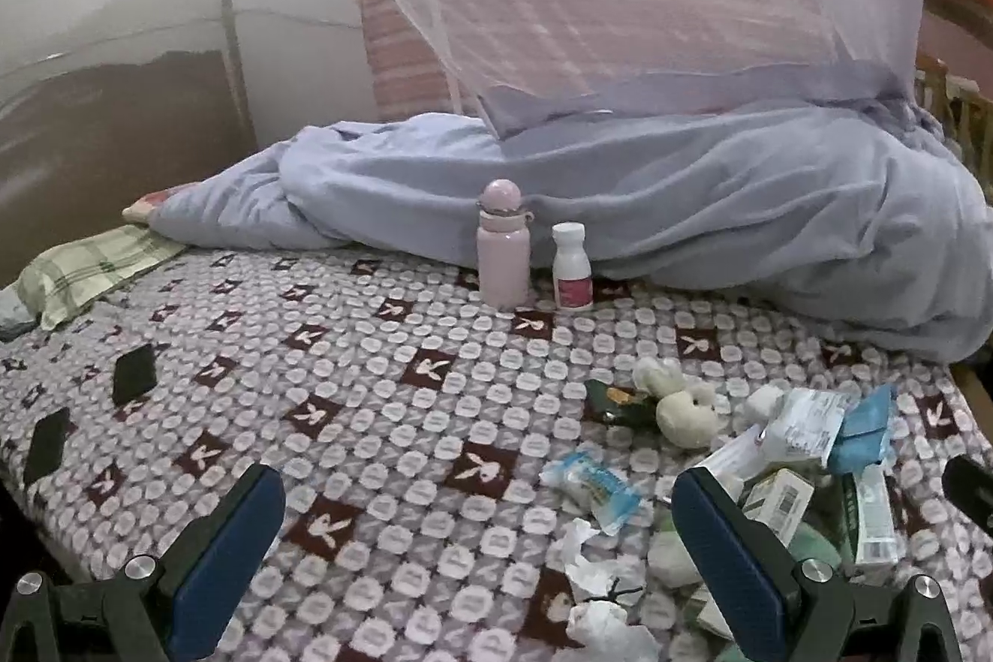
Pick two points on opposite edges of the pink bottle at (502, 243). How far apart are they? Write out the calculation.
Physical span: about 6.6 cm
Opposite edges: (477, 243), (529, 245)
Span in pixels = sqrt((529 - 477)^2 + (245 - 243)^2) = 52 px
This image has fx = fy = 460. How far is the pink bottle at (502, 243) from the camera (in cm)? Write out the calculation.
Distance = focal length * physical span / span in pixels = 460 * 6.6 / 52 = 58.4 cm
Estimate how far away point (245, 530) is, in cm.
8.7
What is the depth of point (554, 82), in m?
0.545
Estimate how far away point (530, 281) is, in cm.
65.9
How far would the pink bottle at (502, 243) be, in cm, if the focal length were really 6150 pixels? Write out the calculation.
Distance = focal length * physical span / span in pixels = 6150 * 6.6 / 52 = 780.6 cm
